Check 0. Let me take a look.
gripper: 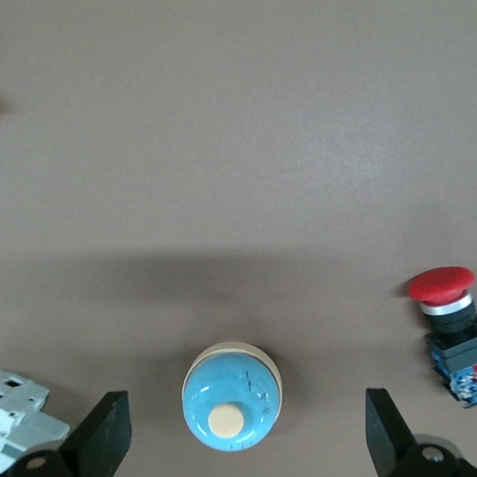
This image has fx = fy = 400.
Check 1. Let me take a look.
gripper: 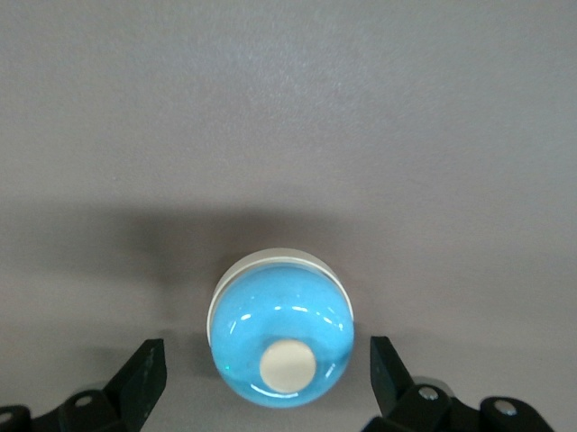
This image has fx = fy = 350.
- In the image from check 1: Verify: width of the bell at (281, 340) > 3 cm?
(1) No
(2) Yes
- 2
